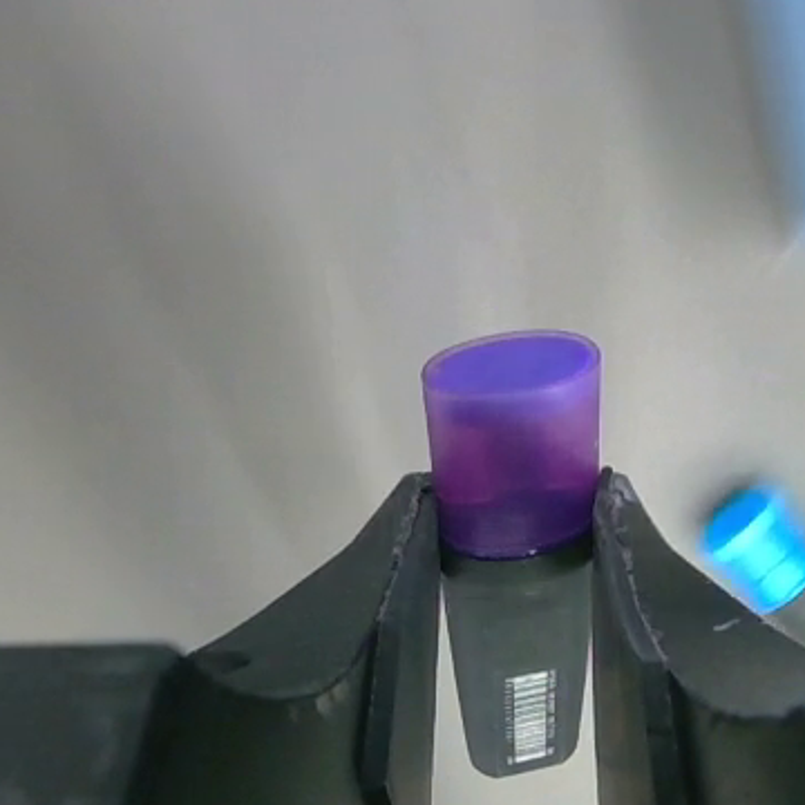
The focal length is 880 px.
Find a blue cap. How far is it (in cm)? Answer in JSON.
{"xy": [759, 548], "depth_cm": 26.4}
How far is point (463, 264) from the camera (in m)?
0.236
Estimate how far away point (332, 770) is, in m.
0.062
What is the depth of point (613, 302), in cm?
24.6
